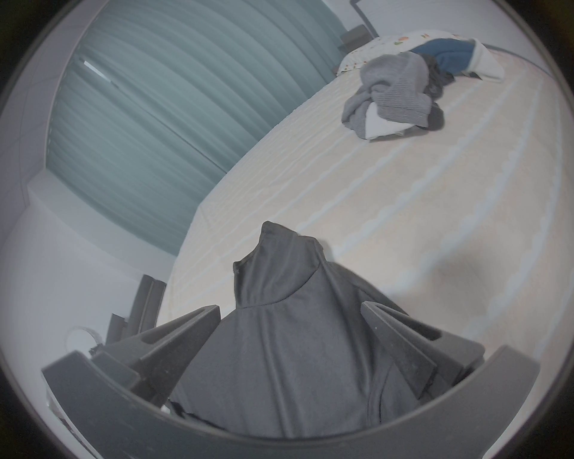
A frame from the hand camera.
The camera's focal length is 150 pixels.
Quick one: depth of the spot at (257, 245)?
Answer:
The spot at (257, 245) has a depth from the camera of 0.310 m.
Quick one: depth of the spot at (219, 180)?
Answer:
The spot at (219, 180) has a depth from the camera of 1.427 m.
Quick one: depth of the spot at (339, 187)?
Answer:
The spot at (339, 187) has a depth from the camera of 0.250 m.
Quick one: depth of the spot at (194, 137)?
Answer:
The spot at (194, 137) has a depth from the camera of 1.116 m.
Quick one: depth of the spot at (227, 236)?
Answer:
The spot at (227, 236) has a depth from the camera of 0.453 m.
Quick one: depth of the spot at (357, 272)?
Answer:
The spot at (357, 272) has a depth from the camera of 0.164 m.
